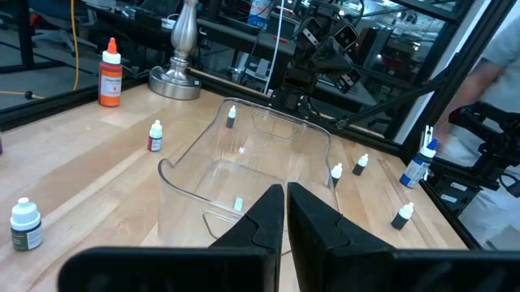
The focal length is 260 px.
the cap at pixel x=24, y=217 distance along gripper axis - 0.08 metres
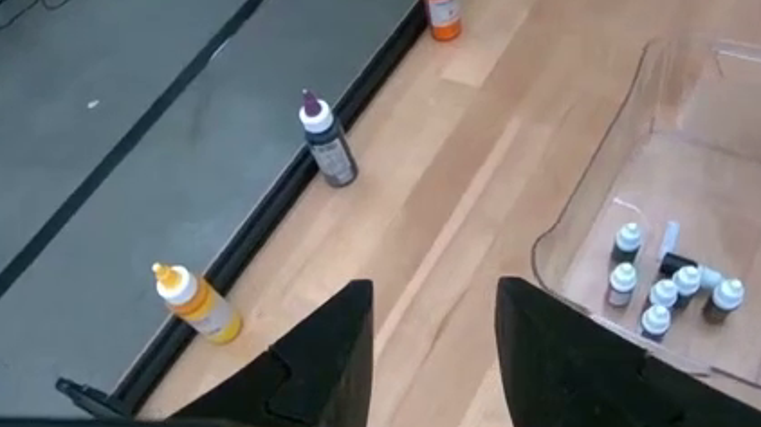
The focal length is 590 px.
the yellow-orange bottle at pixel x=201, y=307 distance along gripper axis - 0.31 metres
